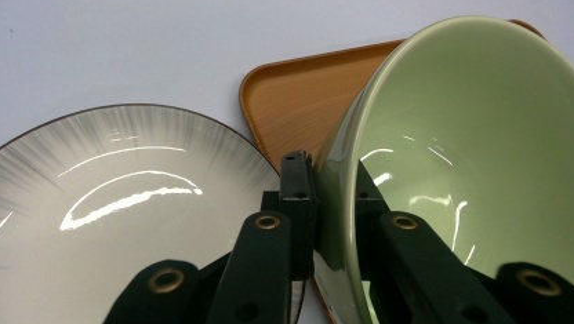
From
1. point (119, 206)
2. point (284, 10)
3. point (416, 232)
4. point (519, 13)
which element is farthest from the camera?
point (519, 13)

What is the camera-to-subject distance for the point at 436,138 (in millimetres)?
141

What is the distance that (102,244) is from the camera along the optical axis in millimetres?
172

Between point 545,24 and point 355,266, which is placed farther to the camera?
point 545,24

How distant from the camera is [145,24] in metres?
0.239

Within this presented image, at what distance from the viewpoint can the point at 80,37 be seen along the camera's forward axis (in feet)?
0.722

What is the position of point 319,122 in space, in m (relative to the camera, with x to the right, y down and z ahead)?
(0.026, -0.032, 0.243)

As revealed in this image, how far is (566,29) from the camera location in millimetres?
398

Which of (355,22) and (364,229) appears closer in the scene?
(364,229)

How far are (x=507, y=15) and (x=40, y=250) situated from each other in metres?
0.524

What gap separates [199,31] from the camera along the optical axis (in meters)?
0.250

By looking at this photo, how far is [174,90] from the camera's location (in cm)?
22.4

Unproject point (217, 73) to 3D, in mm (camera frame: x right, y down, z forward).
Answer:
(-55, -70, 238)

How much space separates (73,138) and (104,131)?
1.6 cm

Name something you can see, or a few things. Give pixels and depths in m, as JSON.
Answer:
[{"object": "grey-streaked plate", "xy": [98, 203], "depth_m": 0.179}]

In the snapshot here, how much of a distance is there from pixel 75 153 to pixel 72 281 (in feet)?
0.239

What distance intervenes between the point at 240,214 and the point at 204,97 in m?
0.095

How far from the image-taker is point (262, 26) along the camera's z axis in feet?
0.882
